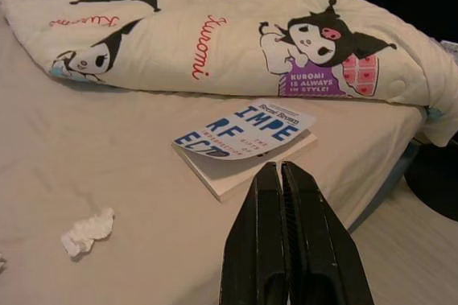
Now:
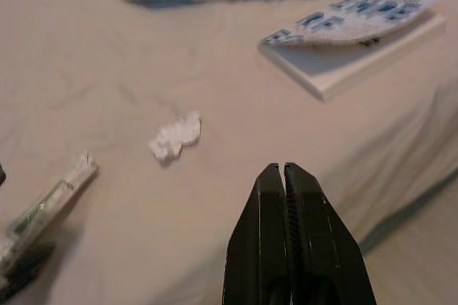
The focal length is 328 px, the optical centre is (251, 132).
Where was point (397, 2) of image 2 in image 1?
[283, 122]
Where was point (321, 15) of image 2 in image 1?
[226, 123]
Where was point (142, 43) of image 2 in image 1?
[64, 127]
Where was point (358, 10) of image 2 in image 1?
[255, 123]
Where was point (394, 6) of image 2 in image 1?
[281, 125]
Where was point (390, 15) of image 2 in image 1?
[276, 135]
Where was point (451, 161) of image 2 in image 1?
hidden
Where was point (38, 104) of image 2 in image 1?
out of view
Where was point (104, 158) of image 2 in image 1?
[13, 251]
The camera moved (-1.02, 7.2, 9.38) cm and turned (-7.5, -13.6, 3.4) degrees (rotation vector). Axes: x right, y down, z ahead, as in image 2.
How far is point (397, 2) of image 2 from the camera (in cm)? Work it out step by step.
Same point in image 1: (283, 122)
Lens distortion: small
With the camera's turn undone = (283, 122) rotated by (7.5, 13.6, -3.4) degrees = (364, 72)
Disparity in y = 72 - 2 = 70 px
Pixels from centre = 72 - 132 = -60 px
Depth = (focal length × move down - pixels from centre × move ahead) / disparity = (328 × 7.2 - (-60) × 9.38) / 70 = (2361.6 - (-562.8)) / 70 = 2924.4 / 70 = 41.8 cm
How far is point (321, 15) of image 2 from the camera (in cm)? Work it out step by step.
Same point in image 1: (226, 123)
Lens distortion: small
With the camera's turn undone = (226, 123) rotated by (7.5, 13.6, -3.4) degrees = (303, 78)
Disparity in y = 78 - 15 = 63 px
Pixels from centre = 78 - 132 = -54 px
Depth = (focal length × move down - pixels from centre × move ahead) / disparity = (328 × 7.2 - (-54) × 9.38) / 63 = (2361.6 - (-506.52)) / 63 = 2868.12 / 63 = 45.5 cm
